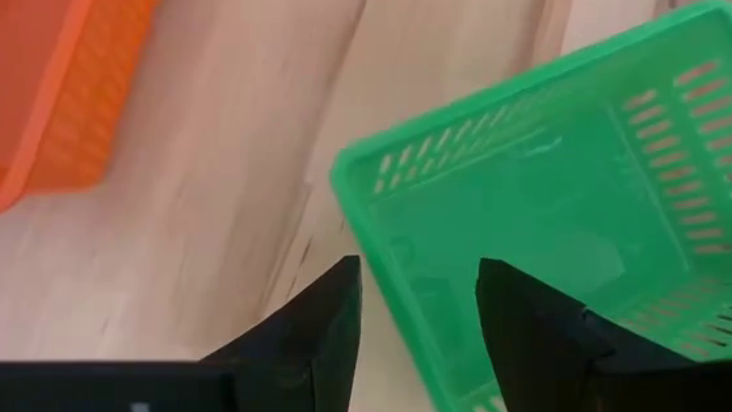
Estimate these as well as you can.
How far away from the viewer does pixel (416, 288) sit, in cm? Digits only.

17.1

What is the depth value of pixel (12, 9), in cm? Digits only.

16.4

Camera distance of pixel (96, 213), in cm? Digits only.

16.1

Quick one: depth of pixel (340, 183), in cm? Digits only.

11.5

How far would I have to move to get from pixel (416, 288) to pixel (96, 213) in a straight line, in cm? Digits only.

12.5

